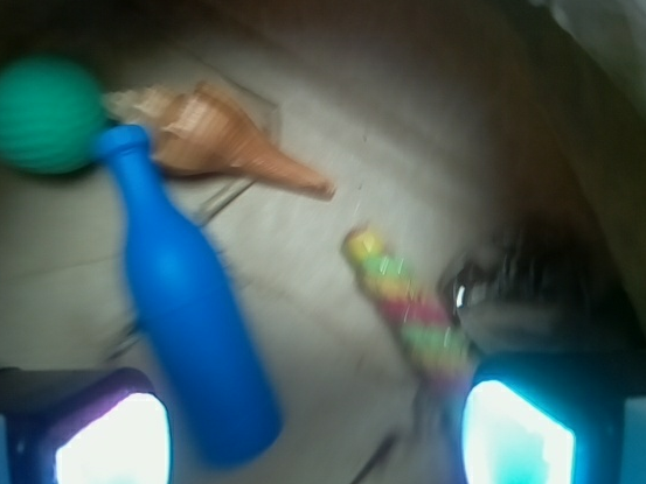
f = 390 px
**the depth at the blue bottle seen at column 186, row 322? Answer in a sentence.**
The camera sees the blue bottle seen at column 186, row 322 at a depth of 113 mm.

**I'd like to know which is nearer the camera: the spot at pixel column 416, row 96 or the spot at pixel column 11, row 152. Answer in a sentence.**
Of the spot at pixel column 416, row 96 and the spot at pixel column 11, row 152, the camera is closer to the spot at pixel column 11, row 152.

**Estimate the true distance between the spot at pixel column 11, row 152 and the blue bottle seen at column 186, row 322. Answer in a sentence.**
From the spot at pixel column 11, row 152 to the blue bottle seen at column 186, row 322 it is 80 mm.

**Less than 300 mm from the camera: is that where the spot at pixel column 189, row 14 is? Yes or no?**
Yes.

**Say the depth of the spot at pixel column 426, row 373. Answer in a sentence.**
Looking through the camera, the spot at pixel column 426, row 373 is about 146 mm away.

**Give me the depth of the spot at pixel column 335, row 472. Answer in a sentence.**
The camera sees the spot at pixel column 335, row 472 at a depth of 143 mm.

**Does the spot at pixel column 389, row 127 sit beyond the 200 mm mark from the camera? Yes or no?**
No.

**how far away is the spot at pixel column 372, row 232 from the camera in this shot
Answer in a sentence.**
The depth of the spot at pixel column 372, row 232 is 149 mm.

